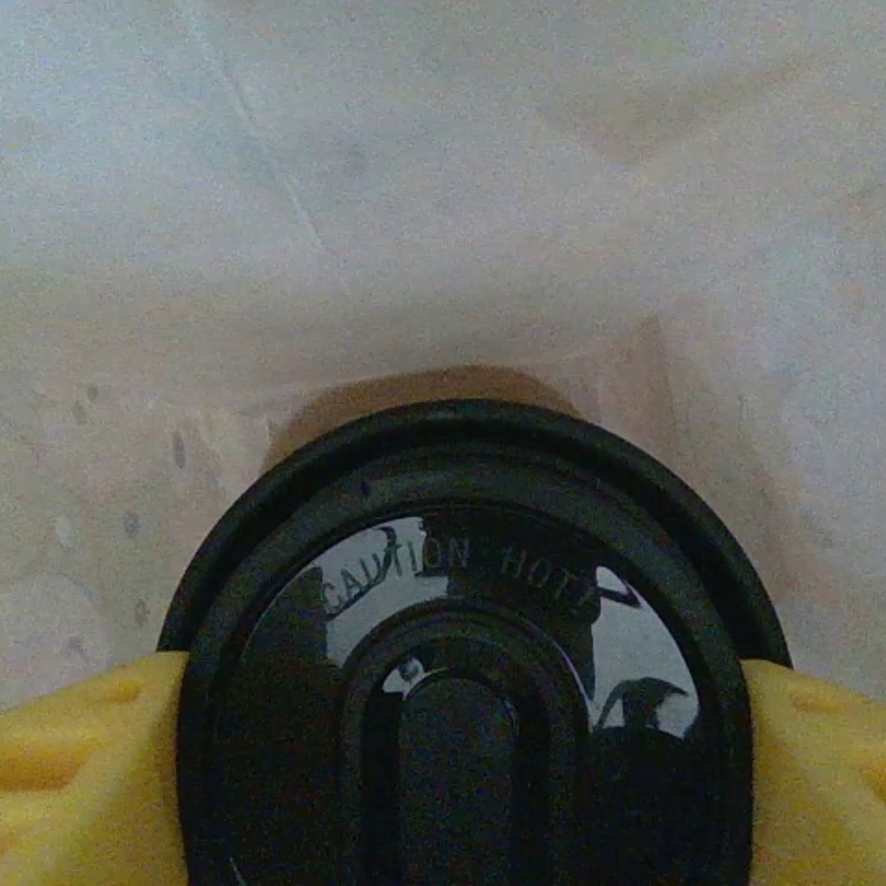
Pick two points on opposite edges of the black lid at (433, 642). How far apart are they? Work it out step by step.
Real size ≈ 8.1 cm
Edges: (162, 642), (783, 642)
Size in pixels = 783 - 162 = 621 px
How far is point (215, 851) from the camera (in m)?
0.079
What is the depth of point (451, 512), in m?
0.083
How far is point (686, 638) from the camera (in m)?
0.082
